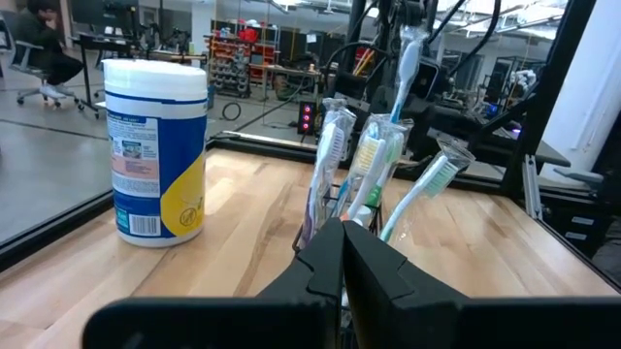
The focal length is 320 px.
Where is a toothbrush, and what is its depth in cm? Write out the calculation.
Position in the image: (370, 156)
Edge pixels: (357, 211), (373, 139)
Apparent size = √((373 - 357)² + (211 - 139)²) = 74 px
Physical size ≈ 5.9 cm
Depth = focal length × physical size / apparent size = 320 × 5.9 / 74 = 25.5 cm
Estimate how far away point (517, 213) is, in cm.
64.1
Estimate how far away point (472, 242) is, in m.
0.503
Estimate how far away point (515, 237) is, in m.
0.538
